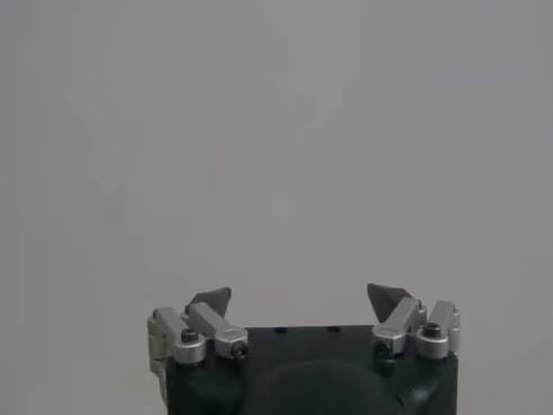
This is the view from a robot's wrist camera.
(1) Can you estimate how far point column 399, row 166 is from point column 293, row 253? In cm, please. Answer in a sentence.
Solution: In the real scene, point column 293, row 253 and point column 399, row 166 are separated by 15.8 cm, point to point.
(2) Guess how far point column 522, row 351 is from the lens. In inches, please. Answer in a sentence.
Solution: In camera coordinates, point column 522, row 351 has a depth of 15.2 in.
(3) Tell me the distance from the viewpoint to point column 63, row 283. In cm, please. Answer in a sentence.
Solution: In this image, the depth of point column 63, row 283 is roughly 42.4 cm.
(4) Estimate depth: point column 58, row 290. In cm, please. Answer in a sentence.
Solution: The distance between the lens and point column 58, row 290 is 42.5 cm.
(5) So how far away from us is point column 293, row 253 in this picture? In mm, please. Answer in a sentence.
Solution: The camera is separated from point column 293, row 253 by 428 mm.
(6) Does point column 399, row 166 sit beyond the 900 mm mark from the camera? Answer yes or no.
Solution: no
